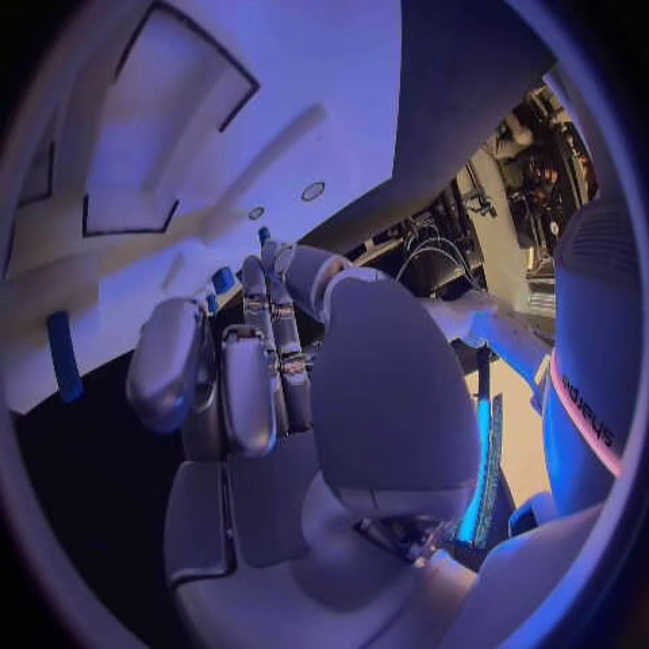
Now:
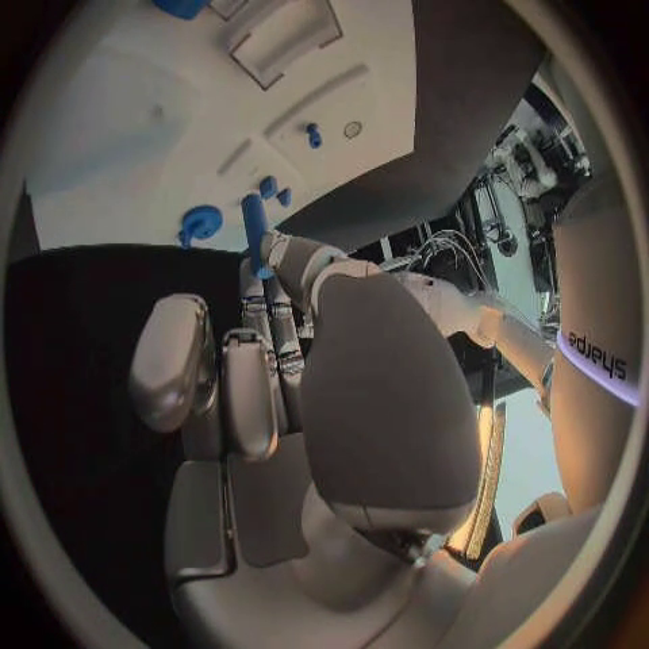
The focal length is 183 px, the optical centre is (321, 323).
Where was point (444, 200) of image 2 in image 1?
[426, 199]
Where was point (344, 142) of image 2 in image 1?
[304, 204]
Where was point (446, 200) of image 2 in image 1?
[429, 197]
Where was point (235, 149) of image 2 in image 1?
[171, 269]
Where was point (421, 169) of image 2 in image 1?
[401, 186]
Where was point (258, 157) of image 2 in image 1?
[202, 262]
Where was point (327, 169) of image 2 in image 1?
[290, 231]
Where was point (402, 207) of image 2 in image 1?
[381, 218]
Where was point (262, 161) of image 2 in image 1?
[208, 262]
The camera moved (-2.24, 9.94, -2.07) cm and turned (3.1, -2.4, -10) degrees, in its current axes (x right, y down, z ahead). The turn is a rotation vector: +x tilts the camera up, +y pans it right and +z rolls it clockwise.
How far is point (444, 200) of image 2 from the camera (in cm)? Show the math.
Match in image 1: (426, 199)
Lens distortion: too large to triangulate
Depth ≈ 43.2 cm
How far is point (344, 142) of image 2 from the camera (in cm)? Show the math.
Match in image 1: (304, 204)
Lens distortion: too large to triangulate
Depth ≈ 18.6 cm
